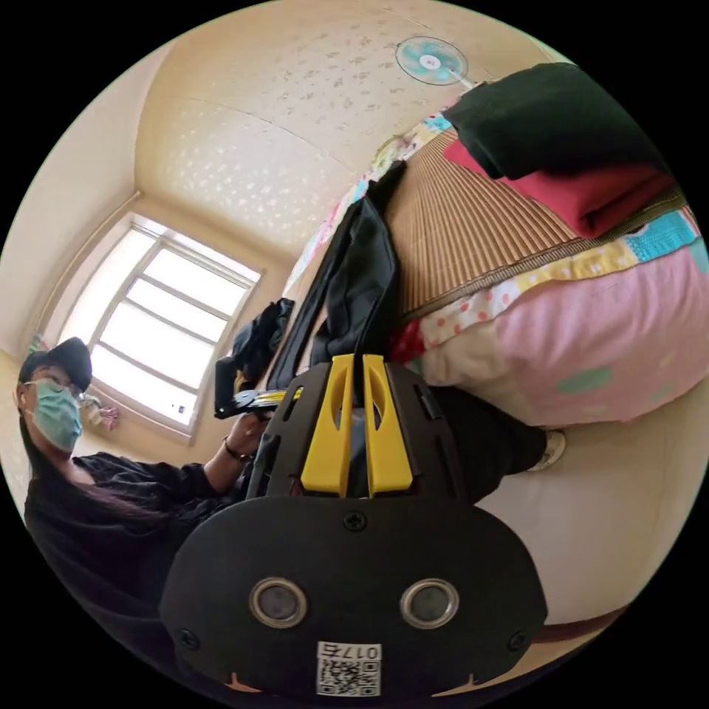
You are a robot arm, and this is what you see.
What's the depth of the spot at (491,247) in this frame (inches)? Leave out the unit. 6.5
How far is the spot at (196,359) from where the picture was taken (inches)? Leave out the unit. 67.5
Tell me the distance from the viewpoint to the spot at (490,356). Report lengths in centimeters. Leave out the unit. 16.1
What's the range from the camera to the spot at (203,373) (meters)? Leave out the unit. 1.695
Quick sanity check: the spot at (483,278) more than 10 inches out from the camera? no
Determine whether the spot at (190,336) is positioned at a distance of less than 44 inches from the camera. no
